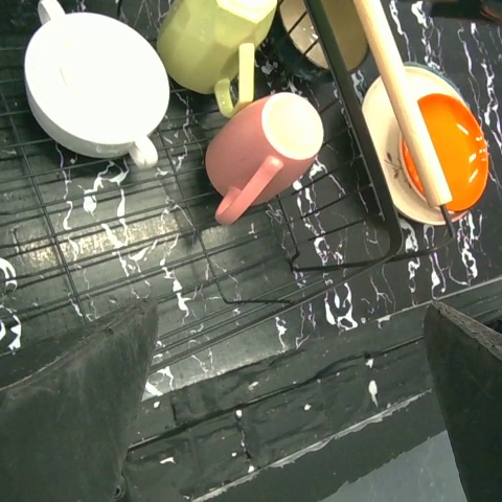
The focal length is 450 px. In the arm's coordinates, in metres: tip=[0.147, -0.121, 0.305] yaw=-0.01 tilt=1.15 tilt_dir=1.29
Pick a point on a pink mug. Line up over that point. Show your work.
Pink mug: at (263, 151)
Where the gripper would land: (123, 331)
Error right in the picture: about 0.075 m
Error up in the picture: about 0.140 m
Picture right, in the arm's axes = (cos(yaw), sin(yaw)) = (cos(-0.01), sin(-0.01)) = (1.000, -0.010)
Picture up, in the arm's axes = (-sin(yaw), cos(yaw)) = (0.010, 1.000)
Move = error right * picture right + error up * picture up = 0.075 * (1.000, -0.010) + 0.140 * (0.010, 1.000) = (0.076, 0.139) m
New position = tip + move = (0.147, -0.121) + (0.076, 0.139) = (0.223, 0.018) m
Length of the move = sqrt(0.076^2 + 0.139^2) = 0.158 m
Already lined up (within 0.02 m)? 0.158 >= 0.02, so no
